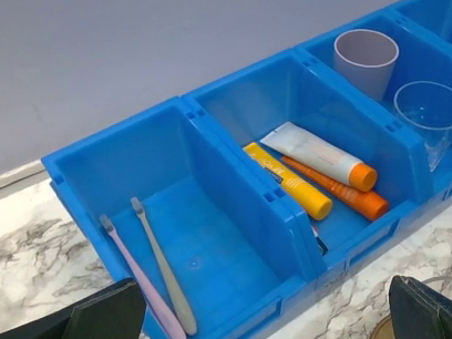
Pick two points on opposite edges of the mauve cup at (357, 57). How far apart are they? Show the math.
Actual size ≈ 7.7 cm
Edge pixels: (335, 49), (393, 71)
Size in pixels = √((393 - 335)² + (71 - 49)²) = 62 px
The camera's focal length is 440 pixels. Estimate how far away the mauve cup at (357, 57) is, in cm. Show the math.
Distance = focal length · actual size / size in pixels = 440 · 7.7 / 62 = 54.6 cm
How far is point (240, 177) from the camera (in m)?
0.404
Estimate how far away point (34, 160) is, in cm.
56.1
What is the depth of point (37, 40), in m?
0.468
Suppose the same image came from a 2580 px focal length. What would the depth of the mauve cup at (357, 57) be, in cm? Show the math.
Distance = focal length · actual size / size in pixels = 2580 · 7.7 / 62 = 320.4 cm
